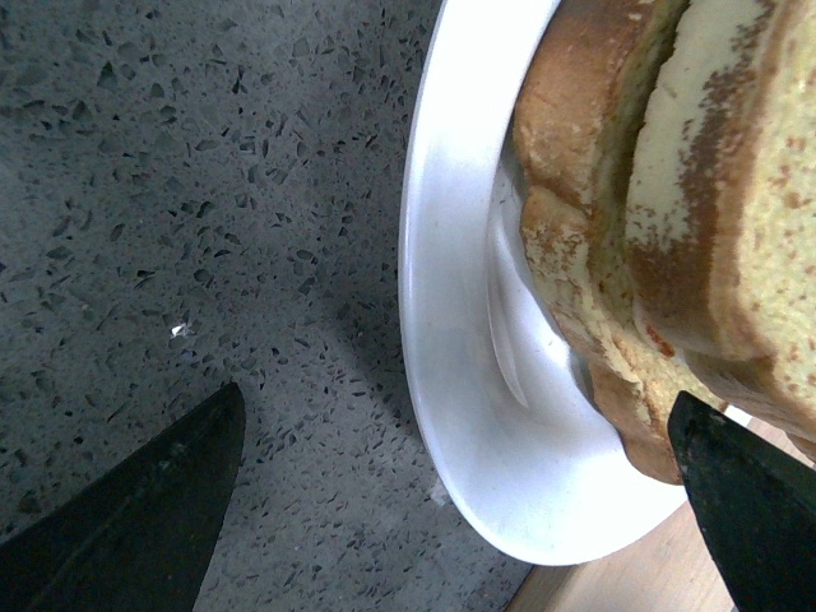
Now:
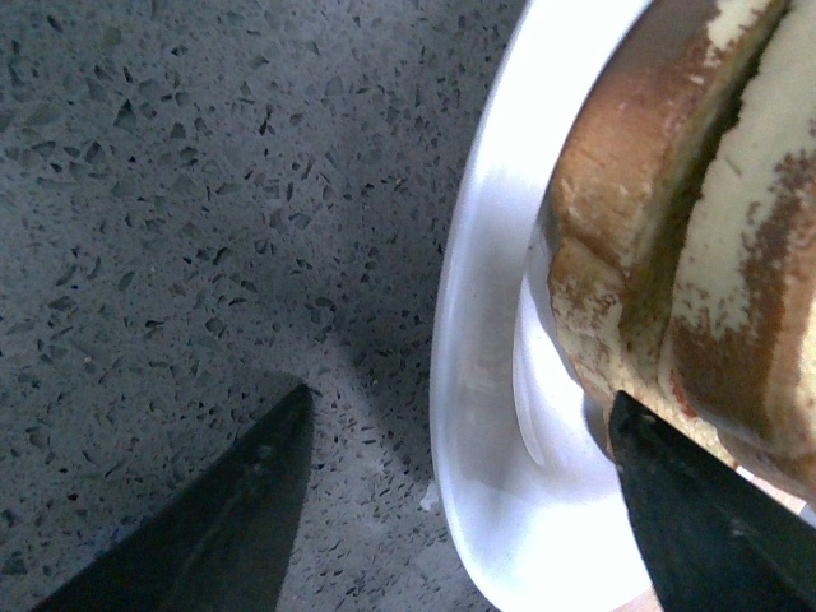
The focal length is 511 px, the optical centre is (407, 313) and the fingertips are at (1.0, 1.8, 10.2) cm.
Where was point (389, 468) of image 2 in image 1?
[381, 421]
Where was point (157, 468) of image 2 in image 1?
[156, 414]
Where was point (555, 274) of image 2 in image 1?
[525, 222]
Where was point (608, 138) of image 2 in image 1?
[559, 80]
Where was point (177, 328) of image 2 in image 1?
[167, 278]
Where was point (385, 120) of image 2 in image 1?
[352, 79]
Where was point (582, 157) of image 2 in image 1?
[536, 101]
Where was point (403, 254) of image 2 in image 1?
[378, 208]
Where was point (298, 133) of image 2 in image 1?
[270, 92]
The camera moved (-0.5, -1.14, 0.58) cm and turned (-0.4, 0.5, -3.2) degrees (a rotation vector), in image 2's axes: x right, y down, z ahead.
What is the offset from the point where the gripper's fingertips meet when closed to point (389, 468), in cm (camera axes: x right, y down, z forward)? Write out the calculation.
In image 1: (381, 421)
Lens distortion: small
With the camera's turn undone = (381, 421) rotated by (0.4, -0.5, 3.2) degrees = (371, 416)
Parallax in y = 416 − 468 = -52 px
Pixels from centre = 416 − 313 = 103 px
Depth = (focal length × move down − pixels from centre × move ahead) / parallax = (511 × (-1.14) − 103 × 0.58) / (-52) = (-582.54 − 59.74) / (-52) = -642.28 / (-52) = 12.4 cm
Right of the camera = (x − centre x) × depth / focal length = (389 − 407) × 12.4 / 511 = -0.4 cm
Down from the camera = (y − centre y) × depth / focal length = (468 − 313) × 12.4 / 511 = 3.8 cm
From the fingertips = (right, down, depth) − fingertips = (-0.4, 3.8, 12.4) − (1.0, 1.8, 10.2) = (-1.4, 2.0, 2.2) cm
Between the fingers? no
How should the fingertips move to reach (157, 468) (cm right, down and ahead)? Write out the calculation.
In image 1: (156, 414)
Lens distortion: small
With the camera's turn undone = (156, 414) rotated by (0.4, -0.5, 3.2) degrees = (146, 396)
Parallax in y = 396 − 468 = -72 px
Pixels from centre = 396 − 313 = 83 px
Depth = (focal length × move down − pixels from centre × move ahead) / parallax = (511 × (-1.14) − 83 × 0.58) / (-72) = (-582.54 − 48.14) / (-72) = -630.68 / (-72) = 8.8 cm
Right of the camera = (x − centre x) × depth / focal length = (157 − 407) × 8.8 / 511 = -4.3 cm
Down from the camera = (y − centre y) × depth / focal length = (468 − 313) × 8.8 / 511 = 2.7 cm
From the fingertips = (right, down, depth) − fingertips = (-4.3, 2.7, 8.8) − (1.0, 1.8, 10.2) = (-5.3, 0.9, -1.4) cm
Between the fingers? no
